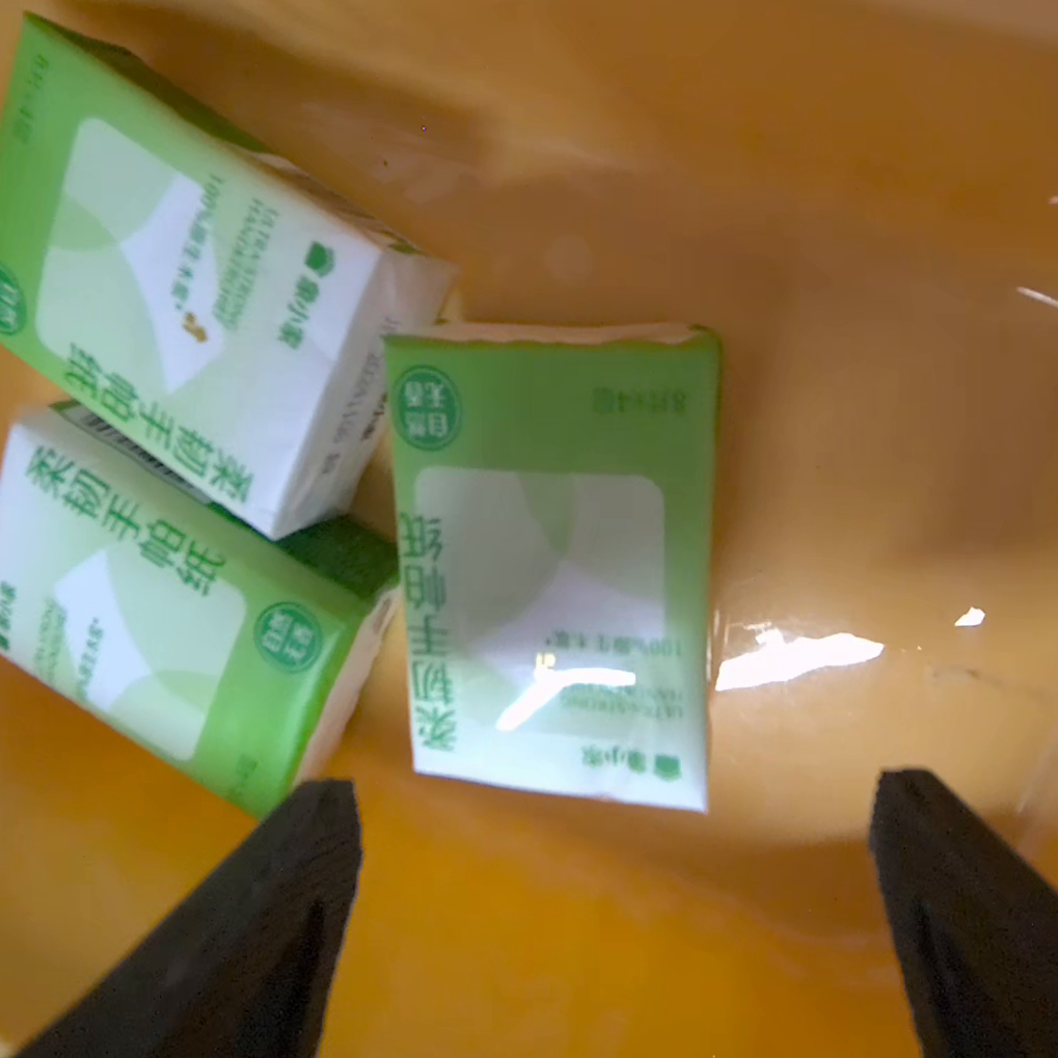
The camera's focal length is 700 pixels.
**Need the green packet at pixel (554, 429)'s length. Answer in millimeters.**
73 millimetres.

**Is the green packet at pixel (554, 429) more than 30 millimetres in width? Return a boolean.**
True

